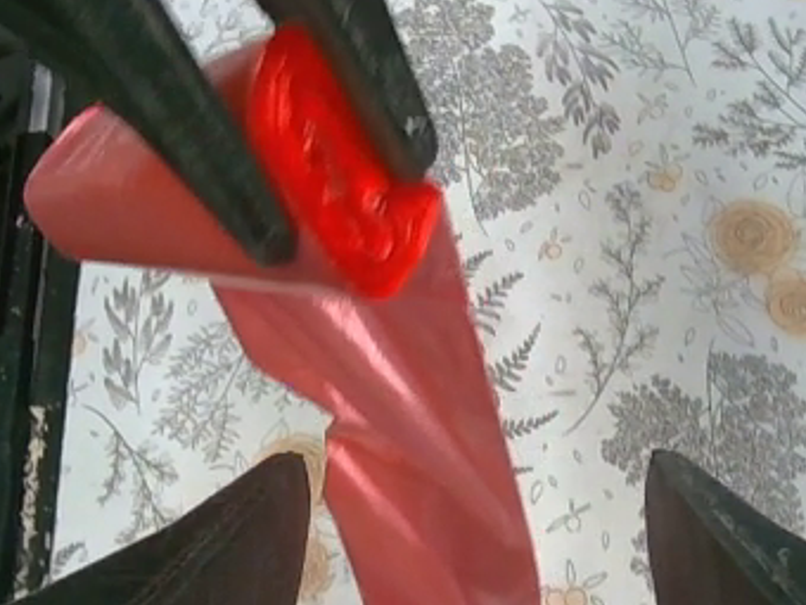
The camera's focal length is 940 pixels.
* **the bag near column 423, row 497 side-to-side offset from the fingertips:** left: 1.0 centimeters
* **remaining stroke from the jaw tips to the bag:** 0.6 centimeters
